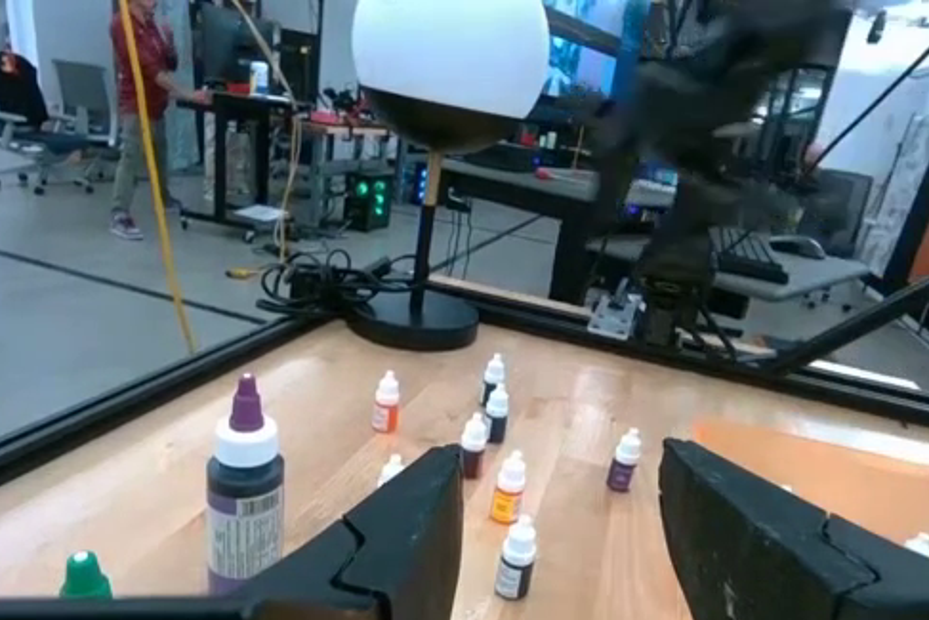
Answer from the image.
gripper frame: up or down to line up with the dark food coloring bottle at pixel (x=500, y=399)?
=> To aim directly at the dark food coloring bottle at pixel (x=500, y=399), the end effector must shift, in its own frame, down.
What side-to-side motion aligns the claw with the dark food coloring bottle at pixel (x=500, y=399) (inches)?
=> Roughly 0.4 inches left.
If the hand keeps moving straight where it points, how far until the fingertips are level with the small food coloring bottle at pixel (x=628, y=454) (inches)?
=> Roughly 12.0 inches ahead of the tips.
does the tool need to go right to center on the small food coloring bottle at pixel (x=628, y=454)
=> Yes.
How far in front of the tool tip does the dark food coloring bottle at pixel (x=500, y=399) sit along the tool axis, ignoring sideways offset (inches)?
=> Roughly 14.0 inches ahead of the tips.
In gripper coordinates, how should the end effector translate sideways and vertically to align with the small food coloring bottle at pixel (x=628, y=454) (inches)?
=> The gripper should go 3.3 inches right and 6.8 inches down.
